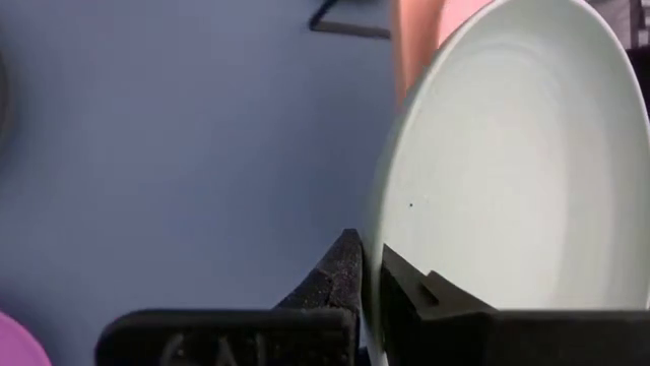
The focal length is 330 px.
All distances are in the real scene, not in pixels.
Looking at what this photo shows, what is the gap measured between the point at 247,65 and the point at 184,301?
9.19 inches

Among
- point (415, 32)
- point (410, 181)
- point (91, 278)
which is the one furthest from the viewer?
point (91, 278)

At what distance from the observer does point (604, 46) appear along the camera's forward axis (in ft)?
0.498

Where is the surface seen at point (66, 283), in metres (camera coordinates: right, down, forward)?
(-0.208, 0.078, 0.262)

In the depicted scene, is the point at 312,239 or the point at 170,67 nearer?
the point at 170,67

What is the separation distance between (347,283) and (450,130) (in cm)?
8.8

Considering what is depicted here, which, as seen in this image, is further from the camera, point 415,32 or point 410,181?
point 415,32

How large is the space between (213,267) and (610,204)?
30.5 cm

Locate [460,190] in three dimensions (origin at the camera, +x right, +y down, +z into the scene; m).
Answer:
(0.056, 0.002, 0.137)

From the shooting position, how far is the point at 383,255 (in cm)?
8.5

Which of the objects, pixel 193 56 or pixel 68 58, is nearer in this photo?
pixel 68 58

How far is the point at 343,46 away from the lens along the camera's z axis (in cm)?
37.9

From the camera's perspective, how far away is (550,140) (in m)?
0.162

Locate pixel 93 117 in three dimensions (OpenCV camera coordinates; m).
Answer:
(-0.189, -0.055, 0.266)

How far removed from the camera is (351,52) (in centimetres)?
38.5

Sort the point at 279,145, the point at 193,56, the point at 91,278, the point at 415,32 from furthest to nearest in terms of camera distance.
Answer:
the point at 279,145, the point at 193,56, the point at 91,278, the point at 415,32

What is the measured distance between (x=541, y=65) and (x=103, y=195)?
315mm

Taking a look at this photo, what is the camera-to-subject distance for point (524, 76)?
14.8cm

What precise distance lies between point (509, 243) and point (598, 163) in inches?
2.87

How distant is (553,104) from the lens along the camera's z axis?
15.9 centimetres

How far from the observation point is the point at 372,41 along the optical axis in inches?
15.69

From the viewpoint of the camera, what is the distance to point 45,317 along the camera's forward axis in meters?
0.256

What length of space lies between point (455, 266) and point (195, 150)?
25.2cm
